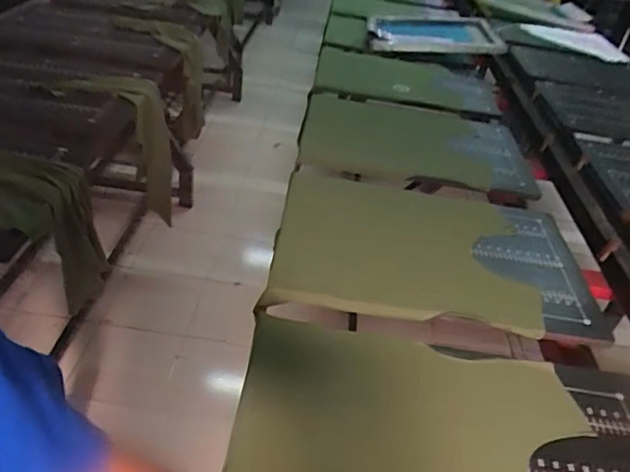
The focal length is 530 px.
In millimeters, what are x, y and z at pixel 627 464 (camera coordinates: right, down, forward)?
(410, 299, 698)

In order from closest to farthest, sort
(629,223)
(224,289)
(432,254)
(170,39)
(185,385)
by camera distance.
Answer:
1. (432,254)
2. (629,223)
3. (170,39)
4. (185,385)
5. (224,289)

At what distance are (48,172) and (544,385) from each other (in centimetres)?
93.4

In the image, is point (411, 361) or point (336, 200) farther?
point (336, 200)

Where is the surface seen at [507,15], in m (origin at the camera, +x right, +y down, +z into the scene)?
(0.802, -0.919, 2.213)

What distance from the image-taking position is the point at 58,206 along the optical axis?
968 millimetres

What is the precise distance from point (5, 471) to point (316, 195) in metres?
0.93

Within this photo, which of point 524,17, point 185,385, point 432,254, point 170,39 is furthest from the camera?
point 524,17

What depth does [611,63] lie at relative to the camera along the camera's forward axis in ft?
6.91

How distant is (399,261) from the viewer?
3.624 feet

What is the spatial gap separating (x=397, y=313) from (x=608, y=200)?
0.78 meters

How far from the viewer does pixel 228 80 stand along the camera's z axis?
2.83 metres

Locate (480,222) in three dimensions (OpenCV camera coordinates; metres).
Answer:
(0.360, -0.030, 1.158)

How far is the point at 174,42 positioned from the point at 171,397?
111.3 centimetres

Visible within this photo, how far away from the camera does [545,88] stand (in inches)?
72.64

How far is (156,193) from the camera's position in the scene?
147.6 centimetres

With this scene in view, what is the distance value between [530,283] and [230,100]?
2189 millimetres

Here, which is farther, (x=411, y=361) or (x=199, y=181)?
(x=199, y=181)

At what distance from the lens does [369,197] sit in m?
1.15

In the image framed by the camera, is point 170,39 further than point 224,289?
No

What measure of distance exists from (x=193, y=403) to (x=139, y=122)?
3.046 ft

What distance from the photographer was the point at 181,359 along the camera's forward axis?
175.9cm

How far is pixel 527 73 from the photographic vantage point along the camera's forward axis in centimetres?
194.9
